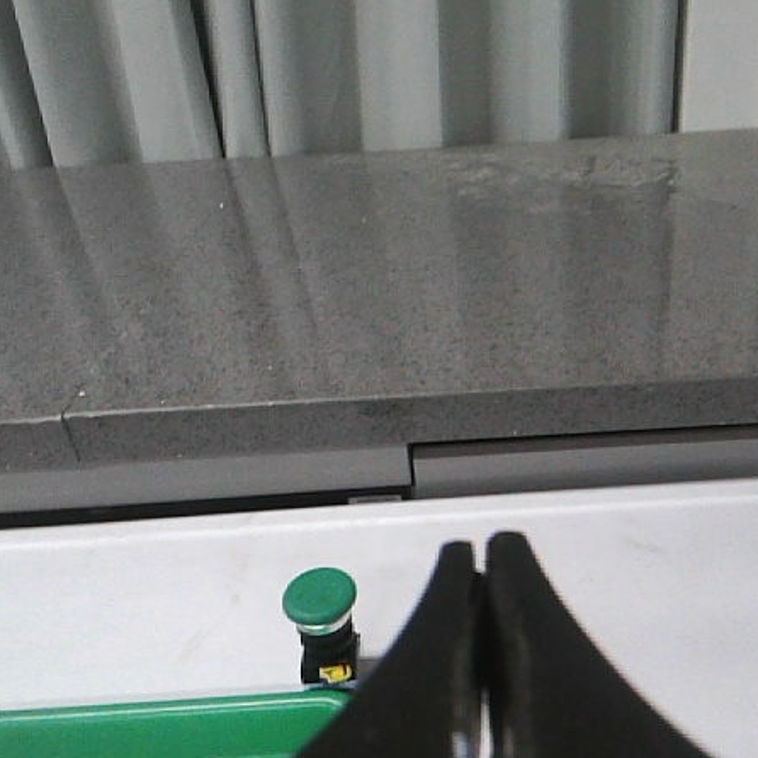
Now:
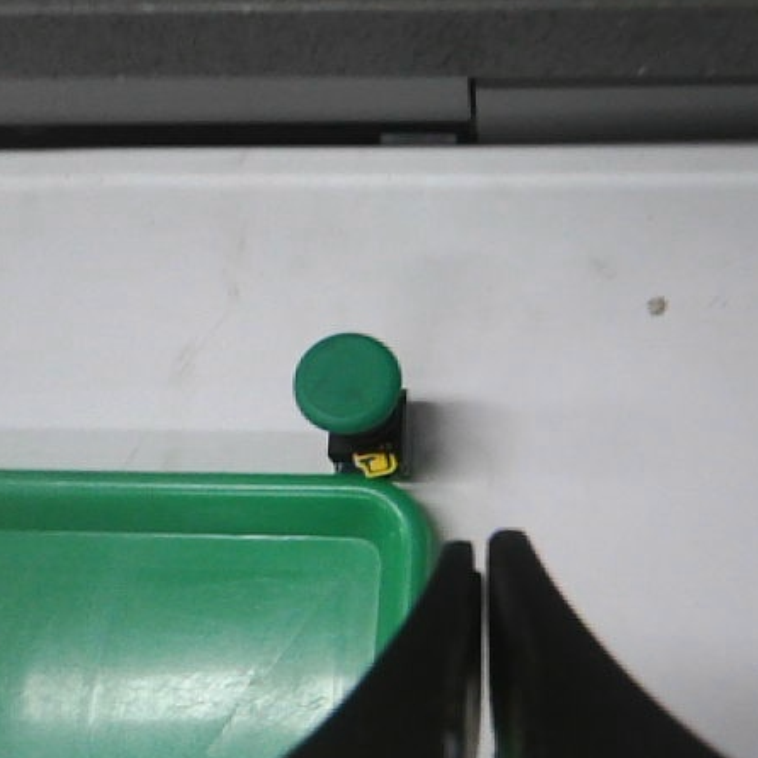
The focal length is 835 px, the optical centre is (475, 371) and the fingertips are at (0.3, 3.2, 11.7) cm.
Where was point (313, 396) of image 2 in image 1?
[296, 603]
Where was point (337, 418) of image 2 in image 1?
[310, 614]
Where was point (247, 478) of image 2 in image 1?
[239, 697]
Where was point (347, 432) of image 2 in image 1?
[317, 629]
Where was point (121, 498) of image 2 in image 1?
[140, 723]
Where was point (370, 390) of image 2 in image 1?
[335, 596]
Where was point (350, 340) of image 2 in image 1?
[322, 571]
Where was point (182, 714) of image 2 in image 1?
out of view
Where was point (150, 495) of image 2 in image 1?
[164, 717]
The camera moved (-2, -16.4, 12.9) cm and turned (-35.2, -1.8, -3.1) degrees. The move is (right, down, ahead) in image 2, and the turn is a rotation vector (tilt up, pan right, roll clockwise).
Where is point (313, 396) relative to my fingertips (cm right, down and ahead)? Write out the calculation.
Match in image 1: (296, 603)
Lens distortion: small
With the camera's turn undone = (296, 603) rotated by (35.2, 1.8, 3.1) degrees = (322, 63)
Shift in y = 63 - 396 = -333 px
Pixels from centre = 63 - 371 = -308 px
Depth = (focal length · move down - pixels from centre · move ahead) / shift = (835 · (-16.4) - (-308) · 12.9) / (-333) = (-13694 - (-3973.2)) / (-333) = -9720.8 / (-333) = 29.2 cm
Right of the camera = (x - centre x) · depth / focal length = (313 - 475) · 29.2 / 835 = -5.7 cm
Down from the camera = (y - centre y) · depth / focal length = (396 - 371) · 29.2 / 835 = 0.9 cm
From the fingertips = (right, down, depth) - fingertips = (-5.7, 0.9, 29.2) - (0.3, 3.2, 11.7) = (-6.0, -2.3, 17.5) cm
Between the fingers? no
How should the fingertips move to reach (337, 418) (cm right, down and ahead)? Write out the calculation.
Match in image 1: (310, 614)
Lens distortion: small
With the camera's turn undone = (310, 614) rotated by (35.2, 1.8, 3.1) degrees = (337, 75)
Shift in y = 75 - 418 = -343 px
Pixels from centre = 75 - 371 = -296 px
Depth = (focal length · move down - pixels from centre · move ahead) / shift = (835 · (-16.4) - (-296) · 12.9) / (-343) = (-13694 - (-3818.4)) / (-343) = -9875.6 / (-343) = 28.8 cm
Right of the camera = (x - centre x) · depth / focal length = (337 - 475) · 28.8 / 835 = -4.8 cm
Down from the camera = (y - centre y) · depth / focal length = (418 - 371) · 28.8 / 835 = 1.6 cm
From the fingertips = (right, down, depth) - fingertips = (-4.8, 1.6, 28.8) - (0.3, 3.2, 11.7) = (-5.1, -1.6, 17.1) cm
Between the fingers? no
